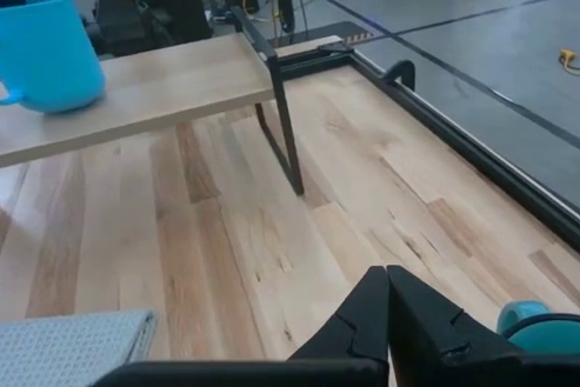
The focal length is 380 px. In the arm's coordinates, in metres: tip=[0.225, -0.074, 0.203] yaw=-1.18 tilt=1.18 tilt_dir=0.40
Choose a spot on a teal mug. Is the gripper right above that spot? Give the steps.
Teal mug: pixel (568, 335)
Spot straight below the gripper: below the picture
Error right in the picture ≈ 0.123 m
Error up in the picture ≈ 0.052 m
Picture right, in the arm's axes = (cos(yaw), sin(yaw)) = (cos(-1.18), sin(-1.18)) = (0.381, -0.925)
Picture up, in the arm's axes = (-sin(yaw), cos(yaw)) = (0.925, 0.381)
Move = error right · picture right + error up · picture up = 0.123 · (0.381, -0.925) + 0.052 · (0.925, 0.381) = (0.095, -0.094) m
Goal = tip + move = (0.225, -0.074) + (0.095, -0.094) = (0.320, -0.168) m
Length of the move = √(0.095² + (-0.094)²) = 0.134 m
Lined up (within 0.02 m)? 0.134 ≥ 0.02, so no
